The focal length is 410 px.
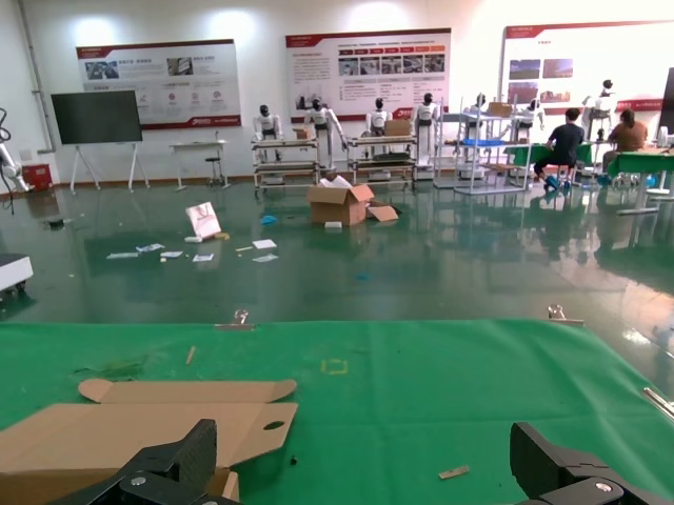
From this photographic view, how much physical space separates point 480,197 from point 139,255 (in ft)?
15.517

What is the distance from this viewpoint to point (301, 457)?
1.503 ft

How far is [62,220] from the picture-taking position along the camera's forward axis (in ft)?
17.259

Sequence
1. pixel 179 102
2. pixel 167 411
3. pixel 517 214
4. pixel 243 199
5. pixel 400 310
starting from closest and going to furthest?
pixel 167 411 → pixel 400 310 → pixel 517 214 → pixel 243 199 → pixel 179 102

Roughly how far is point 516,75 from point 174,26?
216.02 inches

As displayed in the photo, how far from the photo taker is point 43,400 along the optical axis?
56.9 cm

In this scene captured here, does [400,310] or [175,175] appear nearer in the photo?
[400,310]

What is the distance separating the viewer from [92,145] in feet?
22.800

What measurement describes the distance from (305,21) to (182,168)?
10.495ft

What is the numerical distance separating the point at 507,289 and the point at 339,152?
15.497 feet

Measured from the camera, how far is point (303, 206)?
5847mm

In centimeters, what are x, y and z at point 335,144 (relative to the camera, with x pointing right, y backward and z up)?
(-6.8, -715.4, 191.4)

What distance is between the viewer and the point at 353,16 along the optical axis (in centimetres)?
651.0

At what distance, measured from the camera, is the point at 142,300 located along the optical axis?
119.11 inches

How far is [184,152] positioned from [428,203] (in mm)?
4271

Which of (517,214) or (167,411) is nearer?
(167,411)

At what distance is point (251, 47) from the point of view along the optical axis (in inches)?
261.52

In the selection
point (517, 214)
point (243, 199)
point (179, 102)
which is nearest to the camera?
point (517, 214)

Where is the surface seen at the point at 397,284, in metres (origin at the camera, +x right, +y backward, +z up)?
(0.456, -3.241, -0.232)

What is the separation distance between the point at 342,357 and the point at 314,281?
8.815 feet

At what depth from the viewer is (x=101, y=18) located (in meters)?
6.385

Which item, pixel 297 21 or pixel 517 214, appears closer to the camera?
pixel 517 214

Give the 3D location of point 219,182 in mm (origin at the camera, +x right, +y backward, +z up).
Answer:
(-2147, -7396, 1302)
